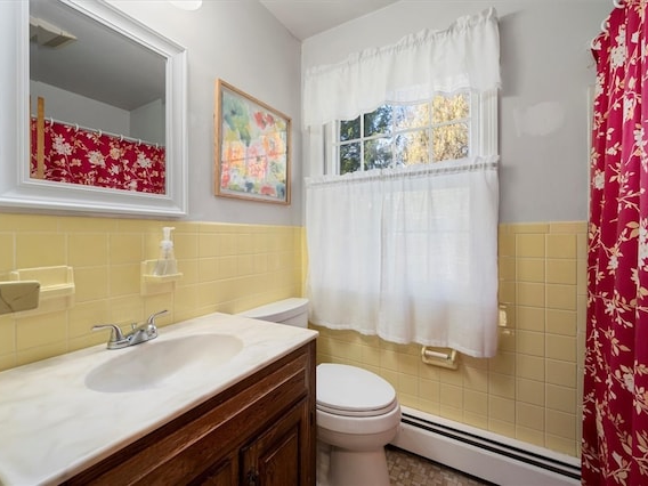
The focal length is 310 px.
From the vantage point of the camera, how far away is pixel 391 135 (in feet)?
5.48

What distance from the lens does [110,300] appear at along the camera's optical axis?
3.43 ft

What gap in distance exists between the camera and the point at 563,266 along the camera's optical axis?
1269 millimetres

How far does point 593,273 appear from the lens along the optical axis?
112 cm

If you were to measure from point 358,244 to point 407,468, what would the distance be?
1.13 metres

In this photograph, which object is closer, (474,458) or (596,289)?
(596,289)

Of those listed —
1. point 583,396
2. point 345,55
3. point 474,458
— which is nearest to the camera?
point 583,396

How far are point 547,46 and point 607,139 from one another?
549 mm

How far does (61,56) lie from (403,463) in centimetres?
212

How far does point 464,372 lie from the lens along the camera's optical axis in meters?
1.48

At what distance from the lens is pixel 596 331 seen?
1079mm

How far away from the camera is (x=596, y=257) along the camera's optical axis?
1.11 m

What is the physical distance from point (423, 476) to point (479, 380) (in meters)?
0.52

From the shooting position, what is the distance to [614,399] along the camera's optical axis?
2.94 feet

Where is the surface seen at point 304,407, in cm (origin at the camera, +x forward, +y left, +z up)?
(104, 7, -56)

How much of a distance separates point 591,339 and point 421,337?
65cm

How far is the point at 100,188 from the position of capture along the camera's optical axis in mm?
1020

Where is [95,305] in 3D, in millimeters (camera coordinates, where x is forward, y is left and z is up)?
(1012, 738, -200)

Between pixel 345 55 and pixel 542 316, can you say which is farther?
pixel 345 55

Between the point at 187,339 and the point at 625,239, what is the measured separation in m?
1.43

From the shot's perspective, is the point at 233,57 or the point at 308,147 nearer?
the point at 233,57

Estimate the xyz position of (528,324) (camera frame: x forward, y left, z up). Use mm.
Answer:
(1344, -909, -361)

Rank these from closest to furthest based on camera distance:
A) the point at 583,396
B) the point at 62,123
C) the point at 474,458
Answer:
the point at 62,123 → the point at 583,396 → the point at 474,458
